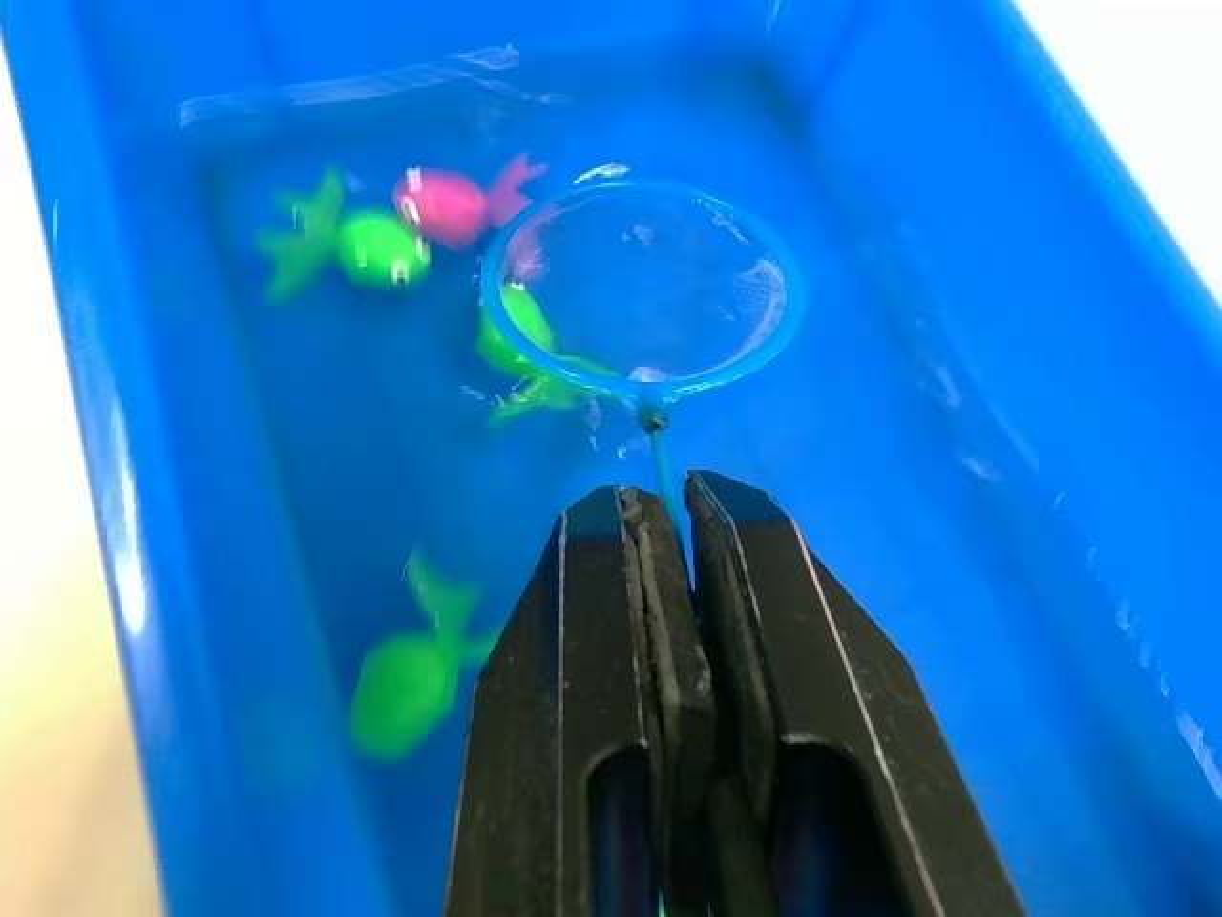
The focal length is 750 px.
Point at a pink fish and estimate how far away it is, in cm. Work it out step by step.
Pixel: (451, 203)
Opposite edges: (401, 214), (526, 197)
Size in the image = √((526 − 401)² + (214 − 197)²) = 126 px
Real size ≈ 3.3 cm
Distance = focal length × real size / size in the image = 750 × 3.3 / 126 = 19.6 cm
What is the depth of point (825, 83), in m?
0.212
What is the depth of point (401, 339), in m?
0.177
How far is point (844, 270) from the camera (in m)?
0.206
